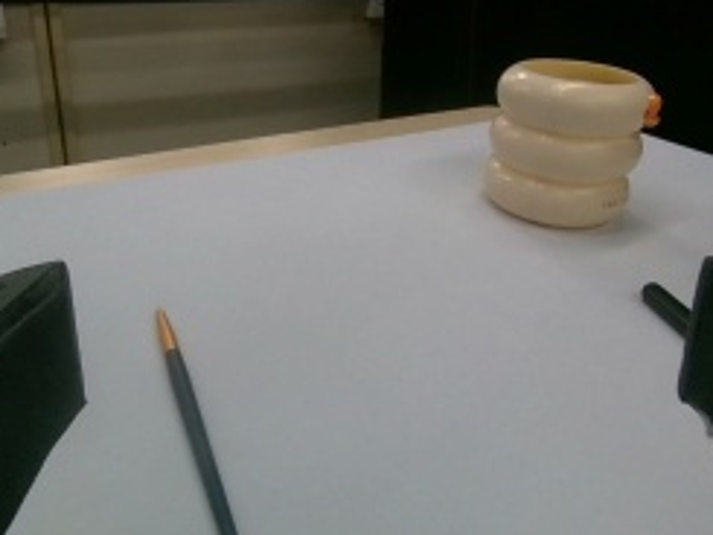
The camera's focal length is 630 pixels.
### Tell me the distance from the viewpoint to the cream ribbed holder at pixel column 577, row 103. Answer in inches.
15.5 in.

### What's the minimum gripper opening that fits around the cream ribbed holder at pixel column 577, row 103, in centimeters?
9.8 cm.

